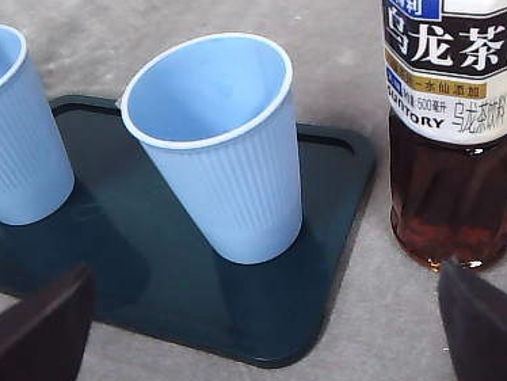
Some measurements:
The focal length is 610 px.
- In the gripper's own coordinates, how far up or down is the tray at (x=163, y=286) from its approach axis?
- down 12.6 cm
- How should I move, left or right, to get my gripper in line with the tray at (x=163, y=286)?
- left
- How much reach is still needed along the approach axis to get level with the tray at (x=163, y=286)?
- 17.8 cm
